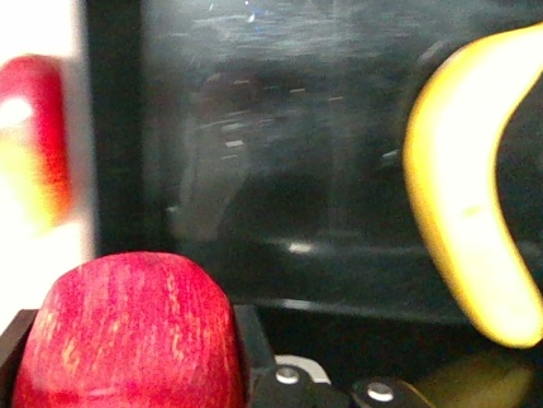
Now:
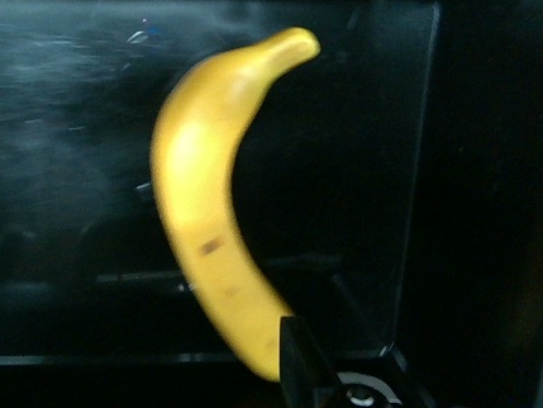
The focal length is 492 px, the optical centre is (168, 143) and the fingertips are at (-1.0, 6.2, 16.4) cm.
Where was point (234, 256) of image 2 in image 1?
[491, 223]
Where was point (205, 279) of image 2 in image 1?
[459, 241]
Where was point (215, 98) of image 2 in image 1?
[495, 74]
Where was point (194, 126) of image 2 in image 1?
[471, 99]
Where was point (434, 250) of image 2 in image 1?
out of view
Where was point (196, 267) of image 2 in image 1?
[452, 229]
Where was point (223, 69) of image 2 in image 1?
[504, 47]
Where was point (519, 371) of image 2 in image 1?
out of view
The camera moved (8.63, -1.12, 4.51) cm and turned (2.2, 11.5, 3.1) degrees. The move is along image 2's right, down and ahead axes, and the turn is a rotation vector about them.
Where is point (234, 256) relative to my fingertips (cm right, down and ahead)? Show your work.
Same point in image 1: (491, 223)
Lens distortion: small
Corrected for the turn = (491, 223) rotated by (-2.2, -11.5, -3.1) degrees = (370, 220)
Shift in x = 370 - 234 = 136 px
Pixels from centre = 370 - 168 = 202 px
Depth = (focal length * move right - pixels from centre * move ahead) / shift = (492 * 8.63 - 202 * 4.51) / 136 = (4245.96 - 911.02) / 136 = 3334.94 / 136 = 24.5 cm
Right of the camera = (x - centre x) * depth / focal length = (234 - 168) * 24.5 / 492 = 3.3 cm
Down from the camera = (y - centre y) * depth / focal length = (256 - 143) * 24.5 / 492 = 5.6 cm
Offset = (right, down, depth) - fingertips = (3.3, 5.6, 24.5) - (-1.0, 6.2, 16.4) = (4.3, -0.6, 8.1) cm
Between the fingers? no
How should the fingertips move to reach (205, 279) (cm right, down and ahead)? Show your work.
Same point in image 1: (459, 241)
Lens distortion: small
Corrected for the turn = (459, 241) rotated by (-2.2, -11.5, -3.1) degrees = (345, 239)
Shift in x = 345 - 205 = 140 px
Pixels from centre = 345 - 168 = 177 px
Depth = (focal length * move right - pixels from centre * move ahead) / shift = (492 * 8.63 - 177 * 4.51) / 140 = (4245.96 - 798.27) / 140 = 3447.69 / 140 = 24.6 cm
Right of the camera = (x - centre x) * depth / focal length = (205 - 168) * 24.6 / 492 = 1.9 cm
Down from the camera = (y - centre y) * depth / focal length = (279 - 143) * 24.6 / 492 = 6.8 cm
Offset = (right, down, depth) - fingertips = (1.9, 6.8, 24.6) - (-1.0, 6.2, 16.4) = (2.9, 0.6, 8.2) cm
Between the fingers? no
